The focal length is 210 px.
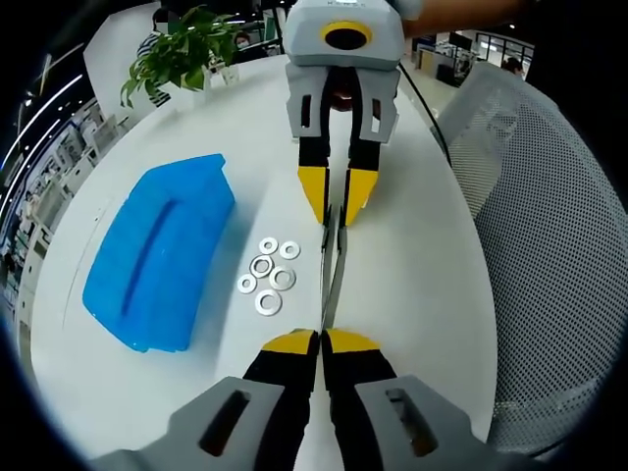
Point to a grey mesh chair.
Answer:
(549, 246)

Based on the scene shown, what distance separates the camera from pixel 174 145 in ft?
1.031

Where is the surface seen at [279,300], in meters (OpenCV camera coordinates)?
(-0.028, 0.044, 0.138)

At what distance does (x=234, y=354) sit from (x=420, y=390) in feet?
0.392

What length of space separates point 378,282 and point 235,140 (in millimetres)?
279

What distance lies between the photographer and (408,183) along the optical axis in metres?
0.195

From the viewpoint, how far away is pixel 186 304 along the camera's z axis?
124 millimetres

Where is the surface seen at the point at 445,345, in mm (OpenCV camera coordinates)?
(87, 75, 109)

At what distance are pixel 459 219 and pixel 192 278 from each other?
0.775 ft

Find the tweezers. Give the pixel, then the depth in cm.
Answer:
(333,270), 15.0 cm

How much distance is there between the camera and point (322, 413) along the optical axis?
94 mm

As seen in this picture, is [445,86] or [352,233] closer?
[352,233]

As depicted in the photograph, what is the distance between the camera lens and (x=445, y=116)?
0.237 m

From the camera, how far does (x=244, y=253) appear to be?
16.3cm

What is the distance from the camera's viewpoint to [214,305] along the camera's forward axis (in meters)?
0.138

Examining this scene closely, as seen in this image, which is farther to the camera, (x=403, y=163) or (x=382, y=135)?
(x=403, y=163)

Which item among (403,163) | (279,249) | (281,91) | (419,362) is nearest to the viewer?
(419,362)

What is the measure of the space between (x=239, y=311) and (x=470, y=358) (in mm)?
172

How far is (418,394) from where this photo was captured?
1.76 inches
